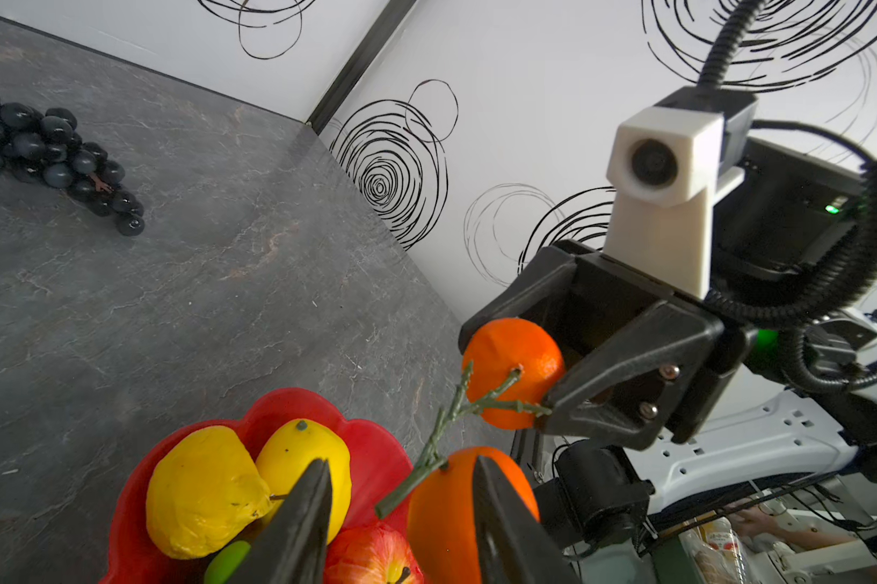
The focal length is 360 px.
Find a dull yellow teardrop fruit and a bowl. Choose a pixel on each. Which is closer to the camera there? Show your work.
Dull yellow teardrop fruit: at (209, 493), depth ≈ 17.4 cm
Bowl: at (381, 464), depth ≈ 30.7 cm
Compare the depths: 17.4 < 30.7
Answer: dull yellow teardrop fruit
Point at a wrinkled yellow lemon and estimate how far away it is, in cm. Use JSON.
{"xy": [302, 442], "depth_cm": 22.0}
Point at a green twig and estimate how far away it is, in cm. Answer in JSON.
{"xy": [427, 466], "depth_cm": 11.7}
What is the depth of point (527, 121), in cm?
68.9
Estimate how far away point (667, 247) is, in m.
0.171
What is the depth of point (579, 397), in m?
0.139
